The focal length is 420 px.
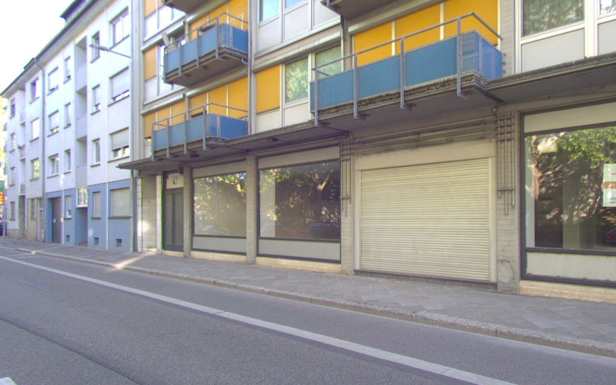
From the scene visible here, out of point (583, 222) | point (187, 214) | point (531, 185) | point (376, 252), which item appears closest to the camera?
point (531, 185)

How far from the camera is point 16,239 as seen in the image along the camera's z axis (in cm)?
3572

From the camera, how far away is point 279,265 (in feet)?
40.5

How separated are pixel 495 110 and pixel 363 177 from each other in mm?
3464

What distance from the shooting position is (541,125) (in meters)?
7.41

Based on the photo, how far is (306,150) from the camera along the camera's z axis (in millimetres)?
11712

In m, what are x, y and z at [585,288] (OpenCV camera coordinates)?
(4.75, 1.59, 6.76)

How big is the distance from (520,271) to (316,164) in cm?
615

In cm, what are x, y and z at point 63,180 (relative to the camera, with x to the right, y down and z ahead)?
(-1529, -72, 2710)

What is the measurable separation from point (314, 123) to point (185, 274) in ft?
18.7

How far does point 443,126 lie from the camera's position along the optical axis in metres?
8.65

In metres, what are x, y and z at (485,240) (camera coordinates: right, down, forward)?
(3.55, 0.92, 8.05)

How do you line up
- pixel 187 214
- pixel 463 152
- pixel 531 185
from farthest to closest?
1. pixel 187 214
2. pixel 463 152
3. pixel 531 185

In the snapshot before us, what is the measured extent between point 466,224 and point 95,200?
21033 mm

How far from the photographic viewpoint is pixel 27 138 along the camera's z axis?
3378cm

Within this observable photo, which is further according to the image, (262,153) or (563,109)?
(262,153)

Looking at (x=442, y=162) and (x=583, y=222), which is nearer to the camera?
(x=442, y=162)

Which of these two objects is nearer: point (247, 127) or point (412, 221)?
point (412, 221)

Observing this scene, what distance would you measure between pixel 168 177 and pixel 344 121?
10.4 meters

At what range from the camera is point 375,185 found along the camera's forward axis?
1000 centimetres

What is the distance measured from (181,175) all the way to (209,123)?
190 inches

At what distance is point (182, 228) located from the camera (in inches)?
653

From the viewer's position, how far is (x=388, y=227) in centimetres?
971
